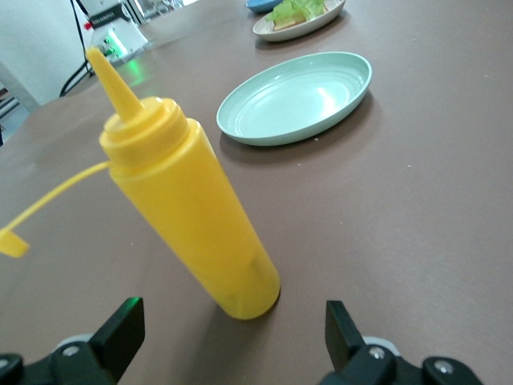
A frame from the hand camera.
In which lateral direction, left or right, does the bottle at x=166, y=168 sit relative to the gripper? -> From what I can see, left.
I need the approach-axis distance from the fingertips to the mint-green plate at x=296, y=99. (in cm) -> 26.2 cm.
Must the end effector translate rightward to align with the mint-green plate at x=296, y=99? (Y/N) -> Y
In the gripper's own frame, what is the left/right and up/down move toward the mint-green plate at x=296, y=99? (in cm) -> The gripper should go 6.4 cm right and 15.4 cm up.
